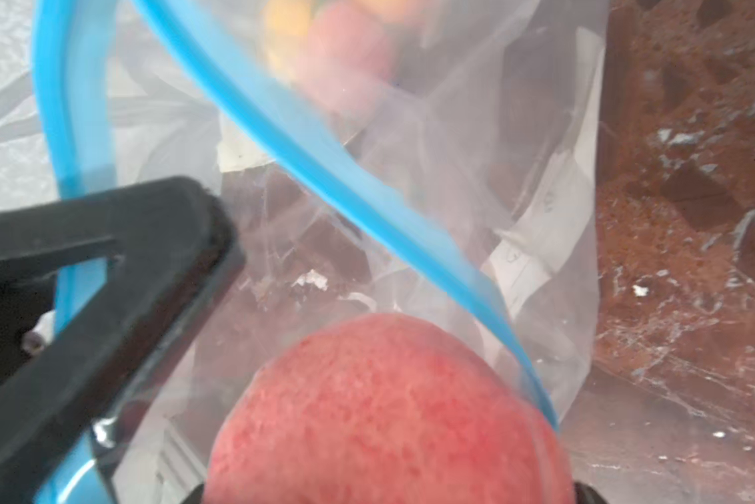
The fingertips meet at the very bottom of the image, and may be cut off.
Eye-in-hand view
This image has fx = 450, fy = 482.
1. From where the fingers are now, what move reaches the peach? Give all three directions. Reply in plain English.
0.0 in to the left, 0.9 in up and 0.5 in back, relative to the hand.
